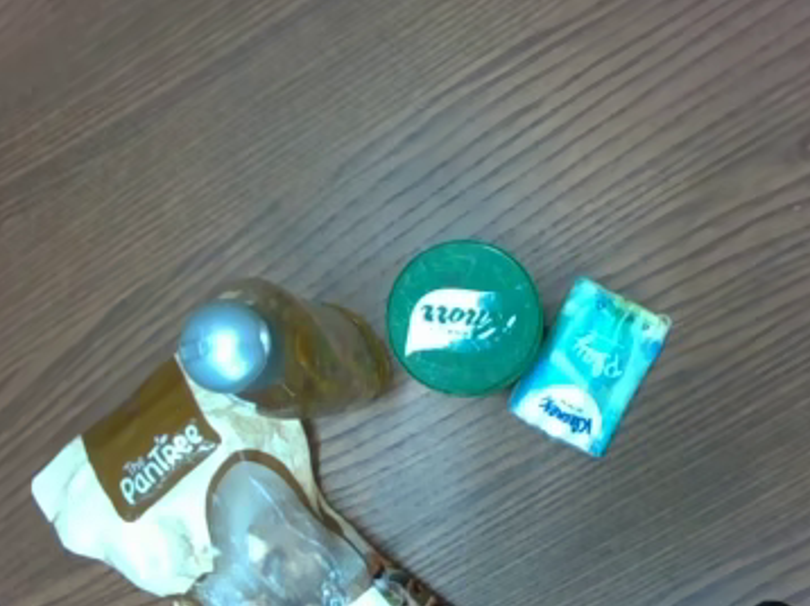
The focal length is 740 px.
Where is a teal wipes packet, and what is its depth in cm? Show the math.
Location: (571, 396)
Edge pixels: (552, 434), (625, 299)
Span in the image = sqrt((625 - 552)**2 + (434 - 299)**2) = 153 px
True span ~ 7.3 cm
Distance = focal length * true span / span in the image = 740 * 7.3 / 153 = 35.3 cm
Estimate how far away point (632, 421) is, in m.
0.372
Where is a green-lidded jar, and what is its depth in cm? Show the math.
Location: (467, 317)
Edge pixels: (464, 240), (464, 394)
Span in the image = 394 - 240 = 154 px
True span ~ 6.3 cm
Distance = focal length * true span / span in the image = 740 * 6.3 / 154 = 30.3 cm
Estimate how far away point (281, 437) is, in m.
0.376
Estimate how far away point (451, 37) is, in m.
0.391
